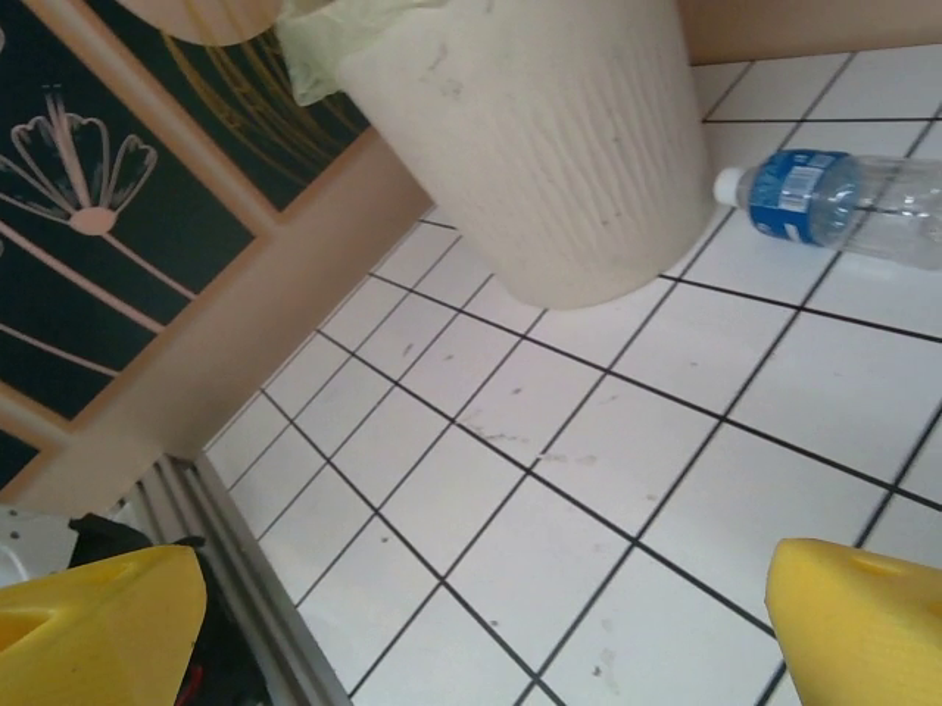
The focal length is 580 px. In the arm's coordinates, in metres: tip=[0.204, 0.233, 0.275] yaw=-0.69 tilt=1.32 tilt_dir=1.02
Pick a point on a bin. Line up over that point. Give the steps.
Bin: pixel (545, 133)
Going straight down, the gripper lands: below the image
Gap right in the image ≈ 0.012 m
Gap up in the image ≈ 0.329 m
Image right, in the arm's axes = (cos(yaw), sin(yaw)) = (cos(-0.69), sin(-0.69)) = (0.771, -0.637)
Image up, in the arm's axes = (-sin(yaw), cos(yaw)) = (0.637, 0.771)
Move = gap right × image right + gap up × image up = 0.012 × (0.771, -0.637) + 0.329 × (0.637, 0.771) = (0.219, 0.246) m
New position = tip + move = (0.204, 0.233) + (0.219, 0.246) = (0.423, 0.479) m
Distance to move = √(0.219² + 0.246²) = 0.329 m
Lined up already (within 0.02 m)? 0.329 ≥ 0.02, so no
